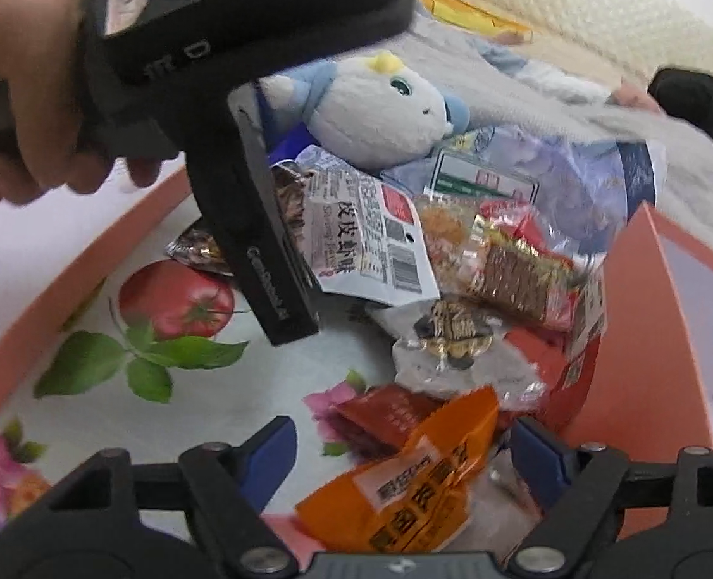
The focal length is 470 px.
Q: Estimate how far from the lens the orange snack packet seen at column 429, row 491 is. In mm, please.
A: 166 millimetres.
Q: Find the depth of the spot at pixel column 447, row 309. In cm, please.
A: 25.6 centimetres.
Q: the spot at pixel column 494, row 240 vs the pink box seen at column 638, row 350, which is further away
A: The spot at pixel column 494, row 240.
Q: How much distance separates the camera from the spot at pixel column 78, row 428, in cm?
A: 17.9 centimetres.
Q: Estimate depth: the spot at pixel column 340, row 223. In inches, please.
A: 11.0 inches.
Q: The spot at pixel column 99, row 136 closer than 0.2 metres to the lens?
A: Yes.
